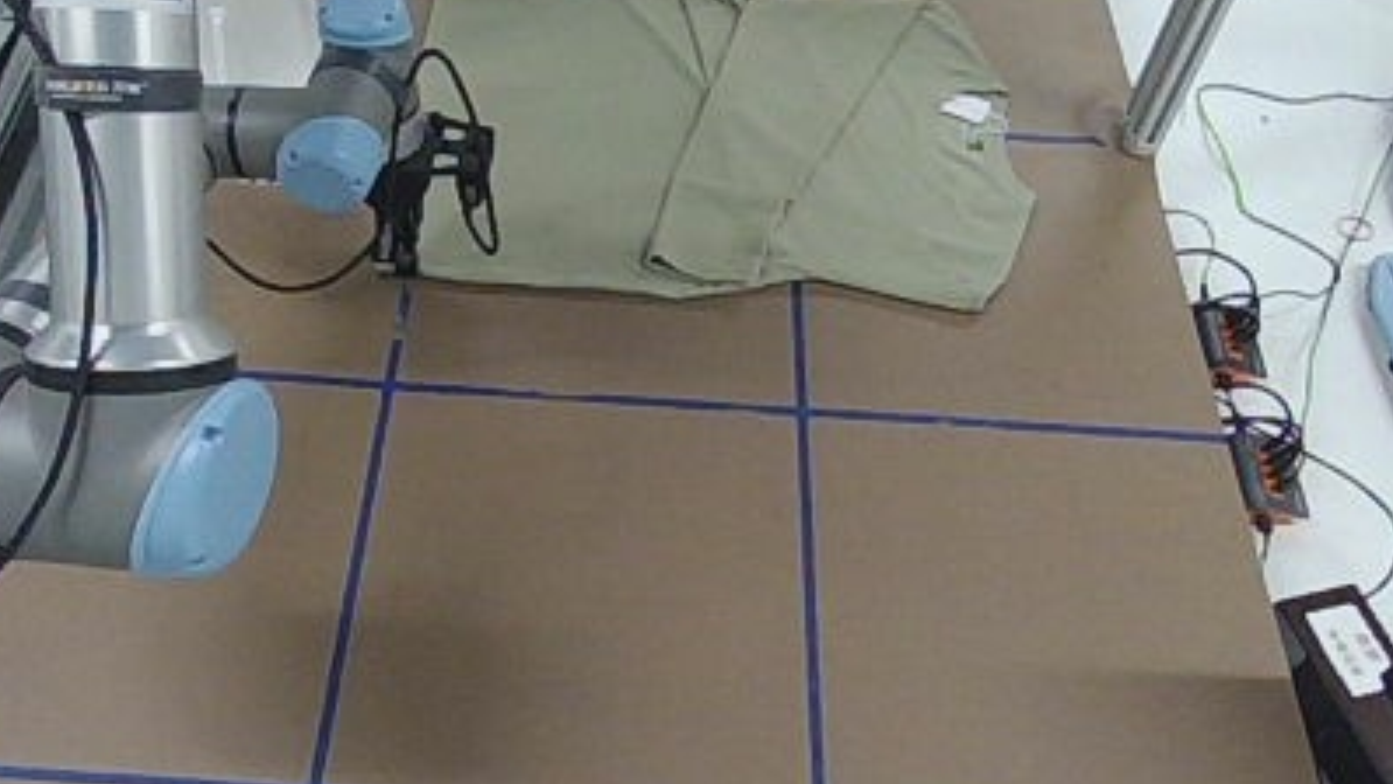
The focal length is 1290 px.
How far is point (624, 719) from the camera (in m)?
1.06
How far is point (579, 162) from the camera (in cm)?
143.4
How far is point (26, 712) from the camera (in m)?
1.06
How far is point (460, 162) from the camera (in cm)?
116.4
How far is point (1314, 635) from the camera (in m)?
1.14
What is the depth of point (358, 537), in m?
1.16
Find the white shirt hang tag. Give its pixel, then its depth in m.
(964, 106), 1.473 m
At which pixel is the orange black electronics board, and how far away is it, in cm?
(1268, 453), 128.4 cm
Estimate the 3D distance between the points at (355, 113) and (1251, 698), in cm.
87.2
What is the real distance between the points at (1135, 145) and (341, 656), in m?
1.01
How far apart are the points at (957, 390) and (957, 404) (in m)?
0.02
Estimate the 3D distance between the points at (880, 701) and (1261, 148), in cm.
98.3
